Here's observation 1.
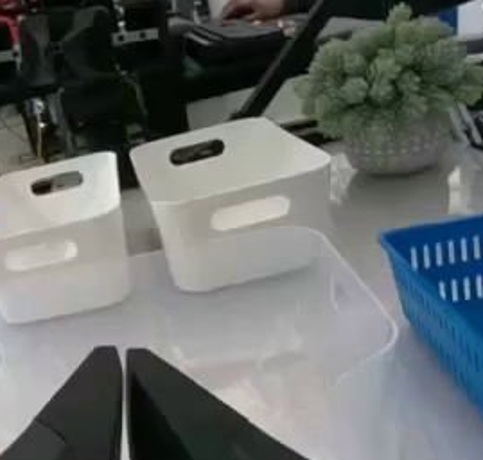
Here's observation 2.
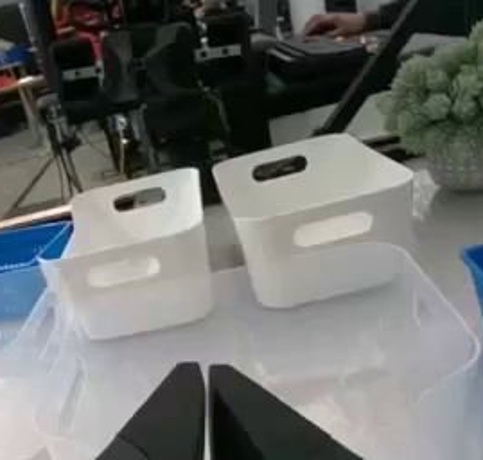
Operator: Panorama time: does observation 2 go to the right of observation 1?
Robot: no
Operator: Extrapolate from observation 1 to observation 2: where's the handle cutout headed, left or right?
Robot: right
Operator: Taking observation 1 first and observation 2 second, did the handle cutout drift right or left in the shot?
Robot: right
